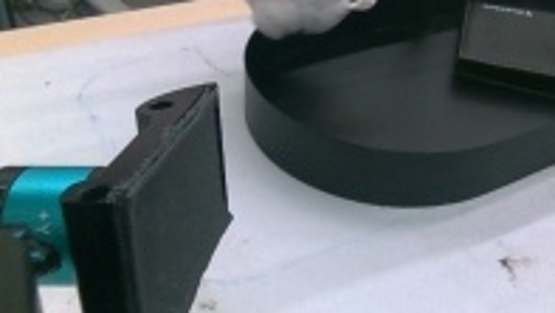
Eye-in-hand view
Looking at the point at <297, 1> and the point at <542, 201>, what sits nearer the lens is the point at <542, 201>.
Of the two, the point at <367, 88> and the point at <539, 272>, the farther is the point at <367, 88>.
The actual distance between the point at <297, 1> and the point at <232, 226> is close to 12.1 cm.
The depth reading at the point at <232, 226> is 25.4 cm.
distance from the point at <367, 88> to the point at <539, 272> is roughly 14.3 cm
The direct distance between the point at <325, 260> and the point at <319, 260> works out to 0.2 cm.
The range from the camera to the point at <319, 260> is 23.9 cm.
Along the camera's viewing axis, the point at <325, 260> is 23.9 cm out.
